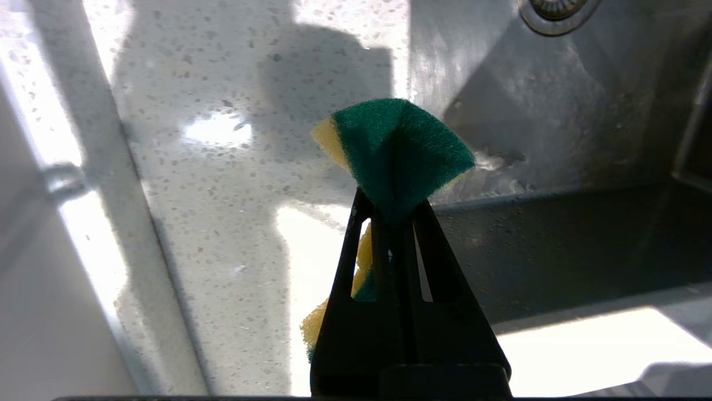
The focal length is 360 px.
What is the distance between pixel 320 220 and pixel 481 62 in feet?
1.076

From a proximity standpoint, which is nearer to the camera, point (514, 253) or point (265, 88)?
point (265, 88)

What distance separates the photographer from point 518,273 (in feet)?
1.251

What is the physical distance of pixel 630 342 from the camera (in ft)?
1.135

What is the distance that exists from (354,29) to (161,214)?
0.148 m

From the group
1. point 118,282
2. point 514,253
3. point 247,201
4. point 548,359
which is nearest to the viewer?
point 118,282

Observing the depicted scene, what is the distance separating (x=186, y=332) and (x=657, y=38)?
2.031 feet

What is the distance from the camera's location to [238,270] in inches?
9.02

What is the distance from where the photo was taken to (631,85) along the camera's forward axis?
477 millimetres

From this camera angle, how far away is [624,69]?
0.466m

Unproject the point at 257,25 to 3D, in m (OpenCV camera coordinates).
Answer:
(-0.050, -0.090, 0.178)

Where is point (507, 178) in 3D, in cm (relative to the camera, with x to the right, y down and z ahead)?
(20.5, -3.8, 49.5)

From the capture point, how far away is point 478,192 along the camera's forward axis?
49.3 cm

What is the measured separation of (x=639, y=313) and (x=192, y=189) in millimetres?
393

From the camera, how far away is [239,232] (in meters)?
0.220

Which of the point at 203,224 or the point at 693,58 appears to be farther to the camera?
the point at 693,58

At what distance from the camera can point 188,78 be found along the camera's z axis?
0.596 ft

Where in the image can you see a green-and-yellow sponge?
(395, 150)
